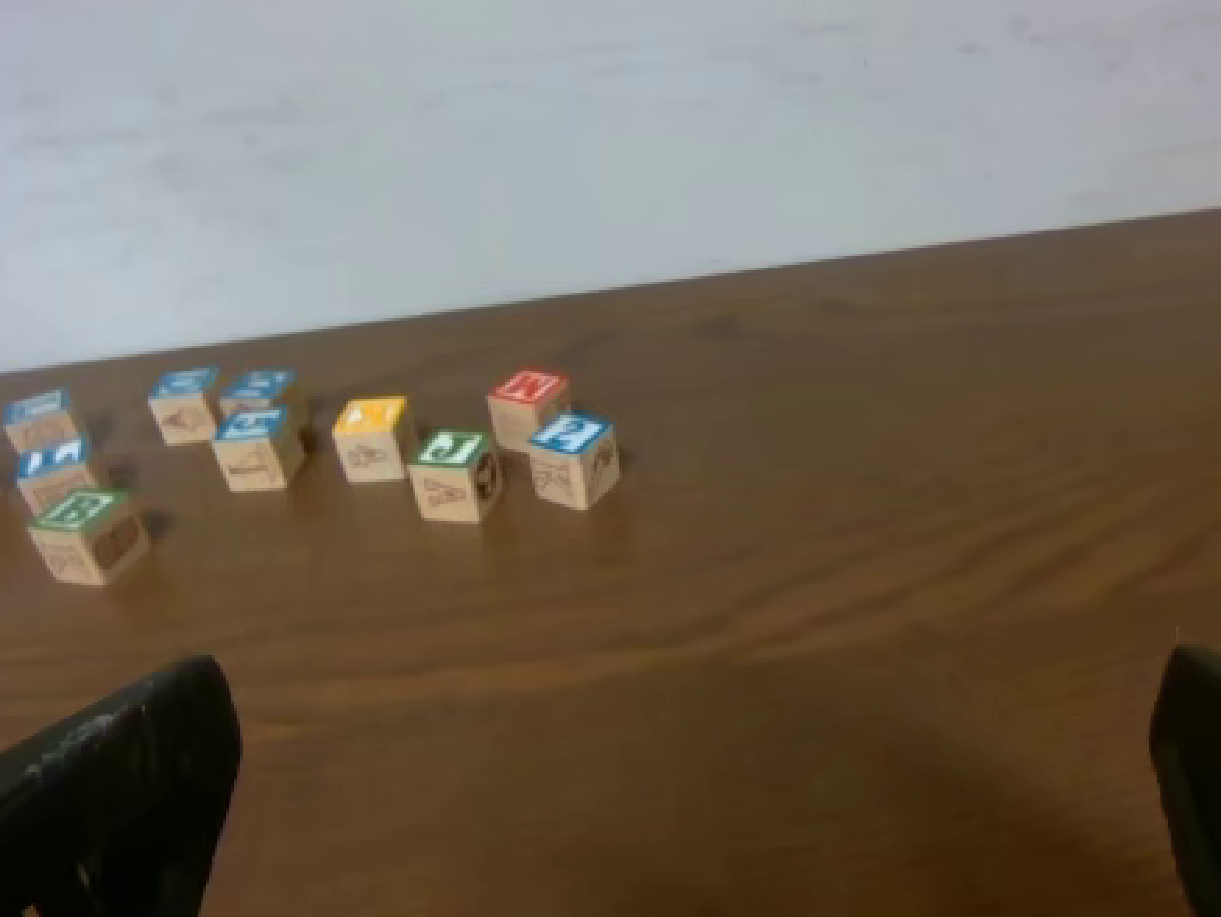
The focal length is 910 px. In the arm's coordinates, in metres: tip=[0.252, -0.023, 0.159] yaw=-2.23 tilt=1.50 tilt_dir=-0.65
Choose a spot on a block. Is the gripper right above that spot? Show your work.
Block: at (90, 536)
Spot straight below the gripper: below the picture
Gap right in the picture ≈ -0.272 m
Gap up in the picture ≈ 0.242 m
Picture right, in the arm's axes = (cos(yaw), sin(yaw)) = (cos(-2.23), sin(-2.23)) = (-0.612, -0.790)
Picture up, in the arm's axes = (-sin(yaw), cos(yaw)) = (0.790, -0.612)
Move = gap right × picture right + gap up × picture up = -0.272 × (-0.612, -0.790) + 0.242 × (0.790, -0.612) = (0.358, 0.067) m
New position = tip + move = (0.252, -0.023) + (0.358, 0.067) = (0.610, 0.044) m
Distance to move = √(0.358² + 0.067²) = 0.364 m
Lined up (within 0.02 m)? 0.364 ≥ 0.02, so no
